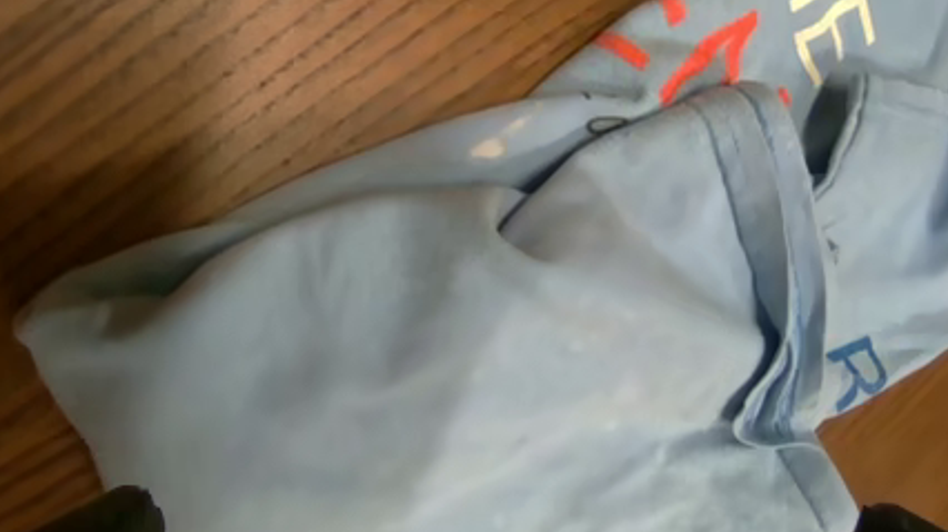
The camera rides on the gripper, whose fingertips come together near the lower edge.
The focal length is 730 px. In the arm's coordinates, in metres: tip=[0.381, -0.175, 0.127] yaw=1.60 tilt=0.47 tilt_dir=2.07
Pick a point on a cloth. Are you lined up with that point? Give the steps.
Cloth: pixel (459, 383)
Where the gripper would land: (335, 305)
Offset right in the image ≈ 0.033 m
Offset up in the image ≈ -0.027 m
Image right, in the arm's axes = (cos(yaw), sin(yaw)) = (cos(1.60), sin(1.60)) = (-0.029, 1.000)
Image up, in the arm's axes = (-sin(yaw), cos(yaw)) = (-1.000, -0.029)
Move = offset right × image right + offset up × image up = 0.033 × (-0.029, 1.000) + (-0.027) × (-1.000, -0.029) = (0.026, 0.034) m
Target = tip + move = (0.381, -0.175) + (0.026, 0.034) = (0.407, -0.141) m
Length of the move = √(0.026² + 0.034²) = 0.043 m
Lined up (within 0.02 m)? 0.043 ≥ 0.02, so no
